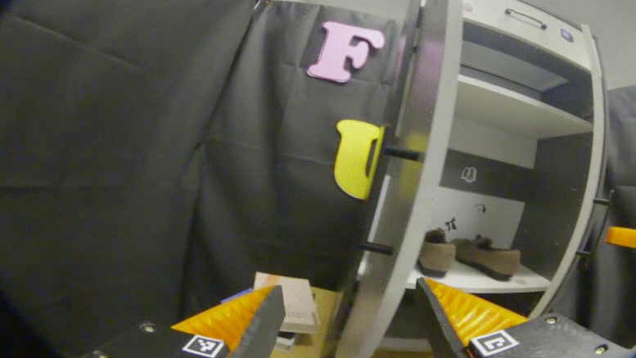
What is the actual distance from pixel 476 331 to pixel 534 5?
79.4 cm

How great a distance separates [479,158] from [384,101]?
47.0 centimetres

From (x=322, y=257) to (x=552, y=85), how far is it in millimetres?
1100

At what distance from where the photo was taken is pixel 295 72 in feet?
3.23

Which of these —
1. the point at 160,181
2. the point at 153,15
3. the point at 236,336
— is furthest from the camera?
the point at 160,181

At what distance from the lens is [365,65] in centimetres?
97.6

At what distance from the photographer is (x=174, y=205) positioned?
0.85m

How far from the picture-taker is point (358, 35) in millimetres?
972

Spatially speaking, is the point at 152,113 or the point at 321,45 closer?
the point at 152,113

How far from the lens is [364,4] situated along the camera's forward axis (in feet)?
6.77

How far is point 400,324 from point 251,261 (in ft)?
2.14

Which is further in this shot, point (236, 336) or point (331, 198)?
point (331, 198)

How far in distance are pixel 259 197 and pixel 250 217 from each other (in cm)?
9.7

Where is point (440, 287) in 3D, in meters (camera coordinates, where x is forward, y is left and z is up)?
(0.121, -0.065, -0.070)

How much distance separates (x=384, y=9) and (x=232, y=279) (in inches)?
112.37

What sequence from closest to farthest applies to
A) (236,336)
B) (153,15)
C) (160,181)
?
(236,336) < (153,15) < (160,181)

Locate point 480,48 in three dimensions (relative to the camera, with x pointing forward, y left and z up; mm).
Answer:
(505, -423, 380)

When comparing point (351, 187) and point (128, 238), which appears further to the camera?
point (351, 187)

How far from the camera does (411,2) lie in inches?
16.43

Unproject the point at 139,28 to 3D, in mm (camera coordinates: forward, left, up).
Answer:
(497, 536, 466)

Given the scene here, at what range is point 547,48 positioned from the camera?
1.183ft

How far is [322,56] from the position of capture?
0.98m

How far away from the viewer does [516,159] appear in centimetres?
64.1
